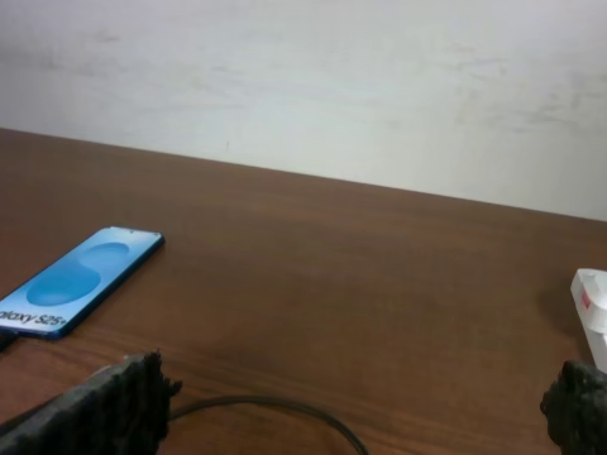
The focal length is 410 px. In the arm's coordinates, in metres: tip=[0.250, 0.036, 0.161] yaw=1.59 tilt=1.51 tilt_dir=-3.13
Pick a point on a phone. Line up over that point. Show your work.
Phone: at (44, 309)
Spot straight below the gripper: below the picture
Gap right in the picture ≈ -0.253 m
Gap up in the picture ≈ 0.195 m
Picture right, in the arm's axes = (cos(yaw), sin(yaw)) = (cos(1.59), sin(1.59)) = (-0.019, 1.000)
Picture up, in the arm's axes = (-sin(yaw), cos(yaw)) = (-1.000, -0.019)
Move = gap right × picture right + gap up × picture up = -0.253 × (-0.019, 1.000) + 0.195 × (-1.000, -0.019) = (-0.190, -0.257) m
New position = tip + move = (0.250, 0.036) + (-0.190, -0.257) = (0.060, -0.221) m
Distance to move = √((-0.190)² + (-0.257)²) = 0.320 m
Lined up already (within 0.02 m)? 0.320 ≥ 0.02, so no
